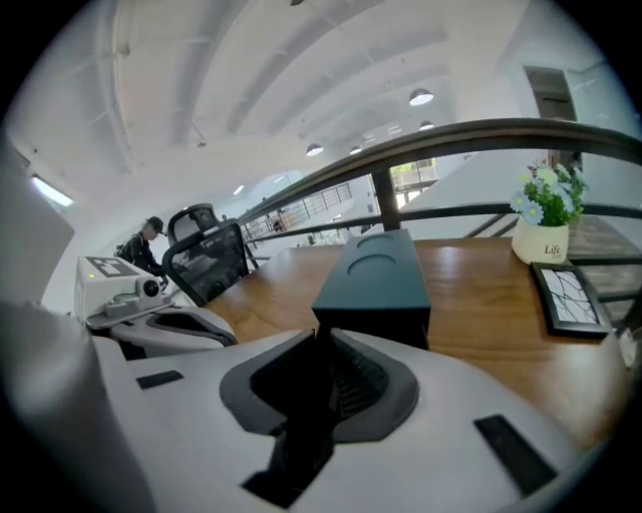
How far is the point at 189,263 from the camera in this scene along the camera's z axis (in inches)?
23.52

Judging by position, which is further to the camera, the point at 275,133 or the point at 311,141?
the point at 311,141

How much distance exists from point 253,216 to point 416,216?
98.4 cm

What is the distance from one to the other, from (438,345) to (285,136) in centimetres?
600.0

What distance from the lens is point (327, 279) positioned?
0.254 metres

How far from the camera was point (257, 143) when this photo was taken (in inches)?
152.86

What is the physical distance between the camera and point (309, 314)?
0.299 m

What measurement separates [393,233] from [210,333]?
34.4cm

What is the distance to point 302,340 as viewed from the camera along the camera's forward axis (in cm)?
9.1

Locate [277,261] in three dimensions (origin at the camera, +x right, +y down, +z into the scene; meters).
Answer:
(-0.204, 0.018, 0.662)

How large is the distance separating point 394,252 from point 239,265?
3.059 ft

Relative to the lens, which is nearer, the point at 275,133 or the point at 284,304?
the point at 284,304

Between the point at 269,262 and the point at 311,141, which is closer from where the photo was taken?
the point at 269,262

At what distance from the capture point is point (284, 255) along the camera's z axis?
687 mm

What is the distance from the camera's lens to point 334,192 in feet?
19.151

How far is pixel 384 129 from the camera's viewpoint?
389.0 cm

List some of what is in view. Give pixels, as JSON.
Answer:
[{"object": "remote control", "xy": [300, 430]}]

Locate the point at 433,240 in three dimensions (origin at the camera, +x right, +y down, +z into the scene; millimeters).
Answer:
(292, -42, 351)
